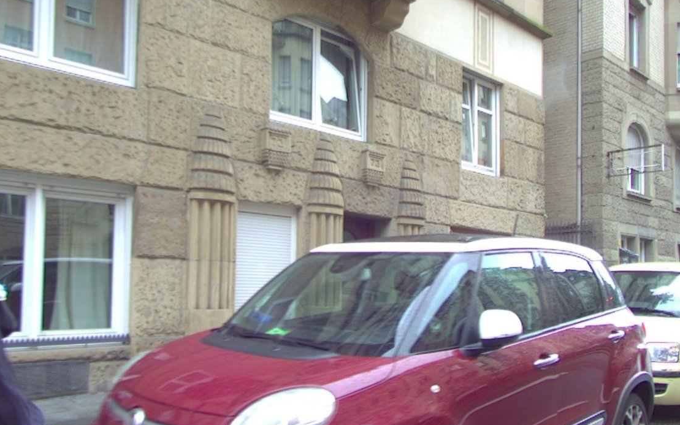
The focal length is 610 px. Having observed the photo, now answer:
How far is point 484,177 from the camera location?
37.8 feet

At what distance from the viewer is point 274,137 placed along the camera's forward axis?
789cm

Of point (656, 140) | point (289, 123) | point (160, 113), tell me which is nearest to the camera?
point (160, 113)

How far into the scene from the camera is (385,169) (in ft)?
30.8

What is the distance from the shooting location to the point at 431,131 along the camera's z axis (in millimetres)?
10530

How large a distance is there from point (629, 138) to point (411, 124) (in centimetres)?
887

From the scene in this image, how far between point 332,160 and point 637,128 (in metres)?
12.1

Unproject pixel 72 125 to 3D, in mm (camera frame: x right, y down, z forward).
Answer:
(-2758, -864, 6143)

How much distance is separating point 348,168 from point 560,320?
5624 mm

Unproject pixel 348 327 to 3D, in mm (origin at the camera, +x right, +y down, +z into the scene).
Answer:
(59, 804, 4398)

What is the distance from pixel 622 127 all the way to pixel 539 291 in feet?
46.0

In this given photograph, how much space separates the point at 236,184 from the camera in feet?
24.4

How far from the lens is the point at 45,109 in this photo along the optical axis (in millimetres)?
5897

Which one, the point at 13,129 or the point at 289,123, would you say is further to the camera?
the point at 289,123

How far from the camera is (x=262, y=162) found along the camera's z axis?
25.7 feet

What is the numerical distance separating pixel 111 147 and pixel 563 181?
1273 centimetres

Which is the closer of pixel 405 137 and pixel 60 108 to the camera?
pixel 60 108

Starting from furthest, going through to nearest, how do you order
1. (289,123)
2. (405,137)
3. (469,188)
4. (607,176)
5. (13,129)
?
1. (607,176)
2. (469,188)
3. (405,137)
4. (289,123)
5. (13,129)

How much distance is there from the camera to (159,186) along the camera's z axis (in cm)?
679

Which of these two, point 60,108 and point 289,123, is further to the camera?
point 289,123

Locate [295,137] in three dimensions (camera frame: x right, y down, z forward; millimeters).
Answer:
(-609, -976, 8303)

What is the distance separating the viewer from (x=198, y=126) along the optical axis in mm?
7192

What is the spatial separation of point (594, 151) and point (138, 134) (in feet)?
40.6
